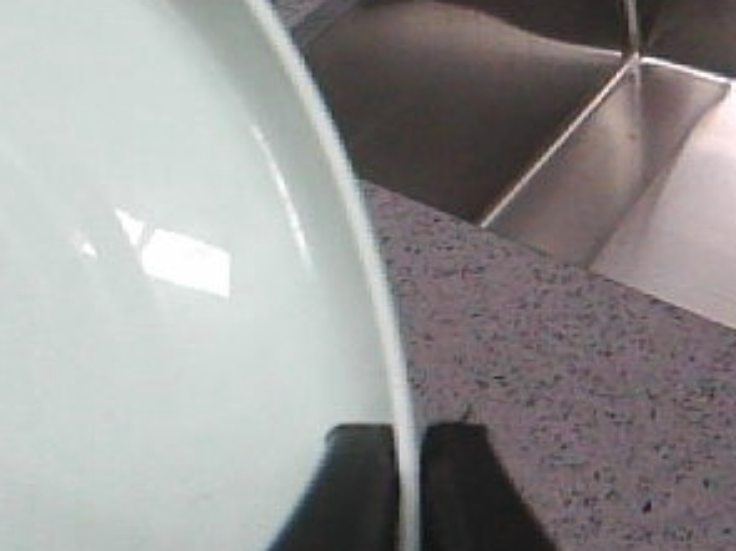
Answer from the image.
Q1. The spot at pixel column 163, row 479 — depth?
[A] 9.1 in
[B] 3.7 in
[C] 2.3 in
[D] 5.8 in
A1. D

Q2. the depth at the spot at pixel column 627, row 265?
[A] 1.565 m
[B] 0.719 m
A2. B

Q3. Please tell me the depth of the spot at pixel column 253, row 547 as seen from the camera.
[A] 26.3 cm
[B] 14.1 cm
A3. B

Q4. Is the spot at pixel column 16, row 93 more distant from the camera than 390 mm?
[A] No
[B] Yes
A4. A

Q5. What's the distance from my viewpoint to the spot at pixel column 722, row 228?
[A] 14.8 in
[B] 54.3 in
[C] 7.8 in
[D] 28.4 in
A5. D

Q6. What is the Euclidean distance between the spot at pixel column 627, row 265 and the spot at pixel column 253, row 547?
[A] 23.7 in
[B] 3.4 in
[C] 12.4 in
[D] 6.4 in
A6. A

